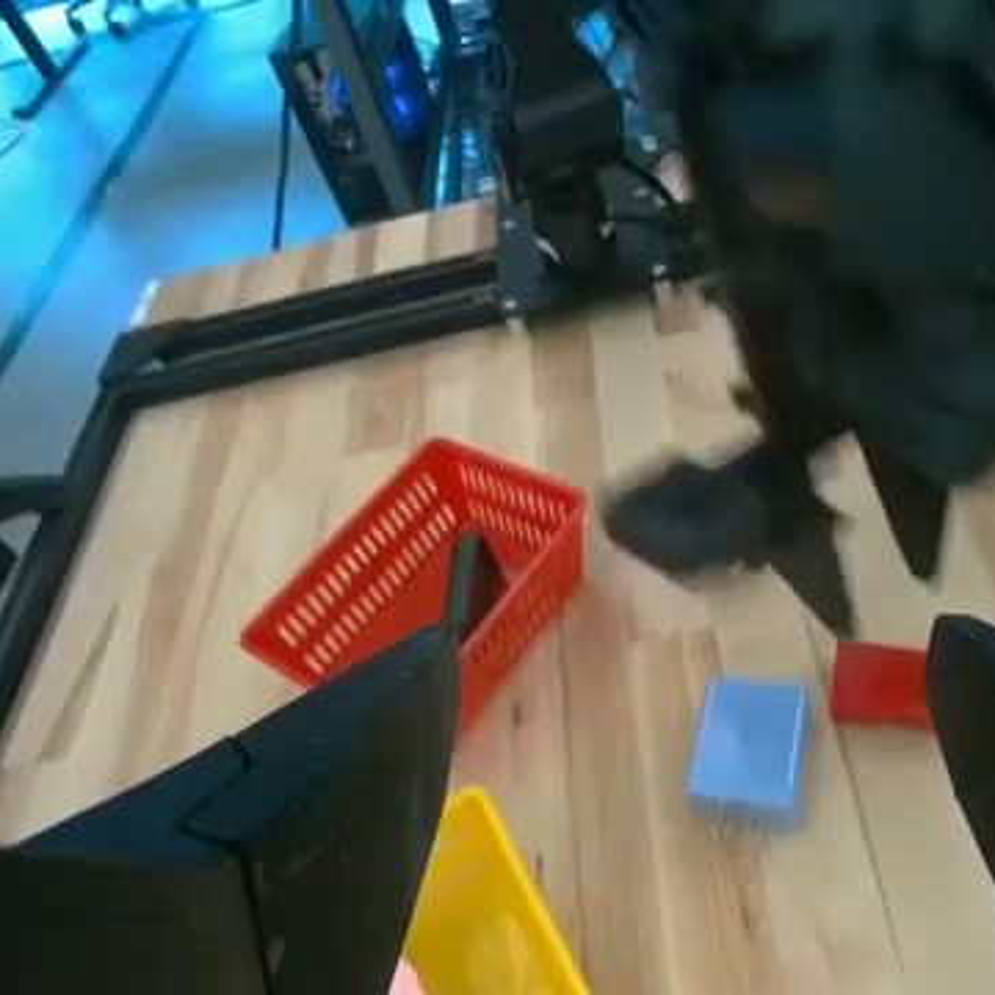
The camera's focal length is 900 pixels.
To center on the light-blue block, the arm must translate right.
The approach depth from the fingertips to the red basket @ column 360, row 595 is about 33.6 centimetres.
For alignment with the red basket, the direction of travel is left.
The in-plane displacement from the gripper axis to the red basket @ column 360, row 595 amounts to 15.1 centimetres left and 15.2 centimetres down.
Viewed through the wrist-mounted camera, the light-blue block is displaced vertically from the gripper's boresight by 15.7 centimetres down.
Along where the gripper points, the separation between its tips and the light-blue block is 23.5 centimetres.
